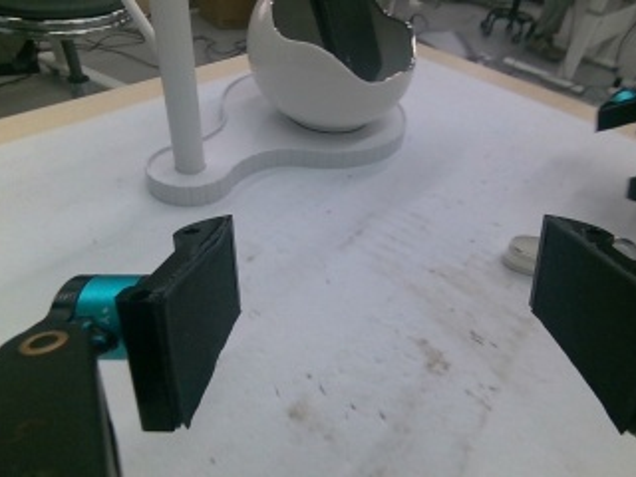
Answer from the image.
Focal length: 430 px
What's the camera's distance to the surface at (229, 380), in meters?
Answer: 0.205 meters
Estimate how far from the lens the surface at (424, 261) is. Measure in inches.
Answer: 11.0 inches
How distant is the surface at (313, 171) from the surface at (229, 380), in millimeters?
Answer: 186 millimeters
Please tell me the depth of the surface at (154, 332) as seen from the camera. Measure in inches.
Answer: 2.8 inches
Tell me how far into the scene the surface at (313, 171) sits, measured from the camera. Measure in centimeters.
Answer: 34.3 centimeters
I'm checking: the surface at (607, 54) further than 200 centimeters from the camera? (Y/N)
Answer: Y
